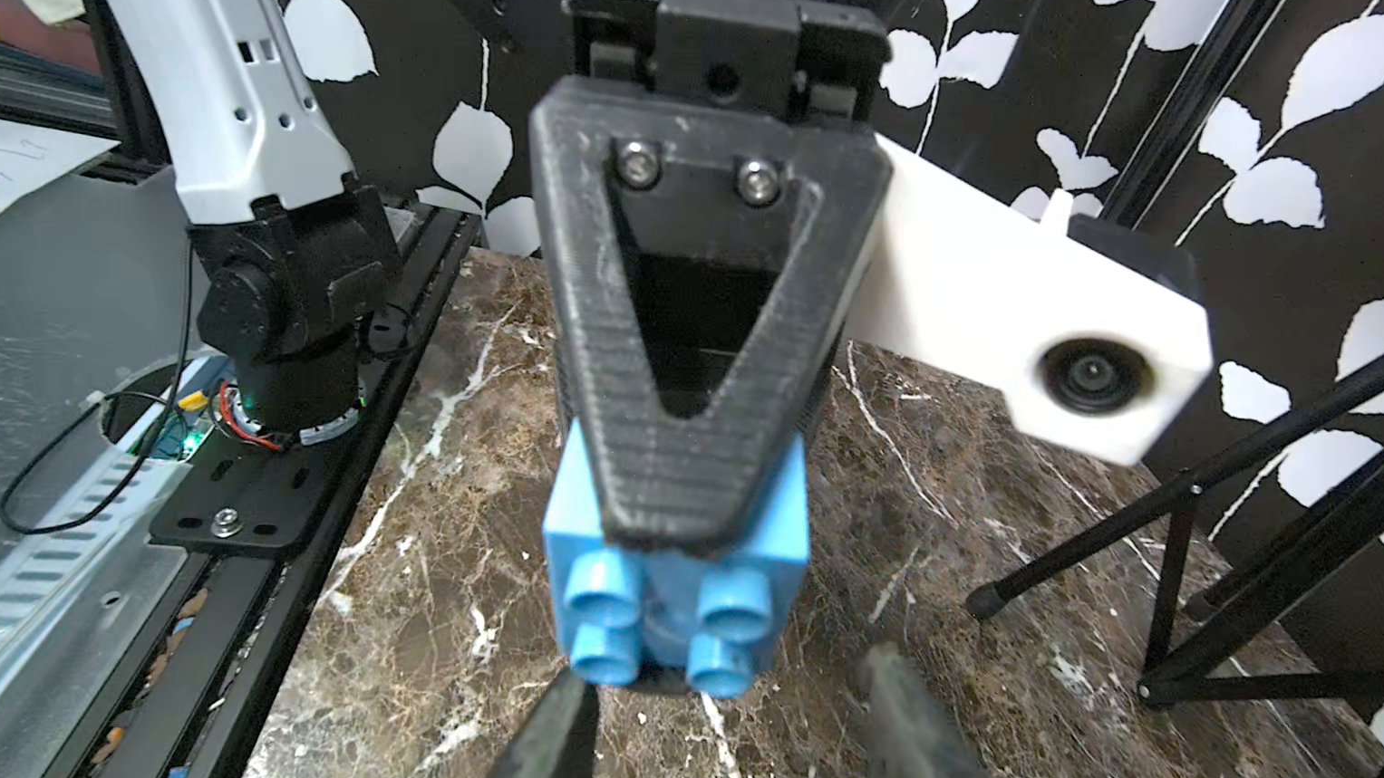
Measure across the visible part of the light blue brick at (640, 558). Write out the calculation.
Actual size ≈ 3.3 cm
Opposite edges: (547, 552), (804, 569)
Apparent size = √((804 - 547)² + (569 - 552)²) = 258 px
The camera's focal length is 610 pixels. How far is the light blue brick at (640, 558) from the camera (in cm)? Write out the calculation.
Distance from the camera = focal length × actual size / apparent size = 610 × 3.3 / 258 = 7.8 cm
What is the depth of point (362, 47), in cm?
57.4
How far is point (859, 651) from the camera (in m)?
0.380
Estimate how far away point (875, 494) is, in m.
0.496
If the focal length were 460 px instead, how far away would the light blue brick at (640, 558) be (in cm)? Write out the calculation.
Distance from the camera = focal length × actual size / apparent size = 460 × 3.3 / 258 = 5.9 cm
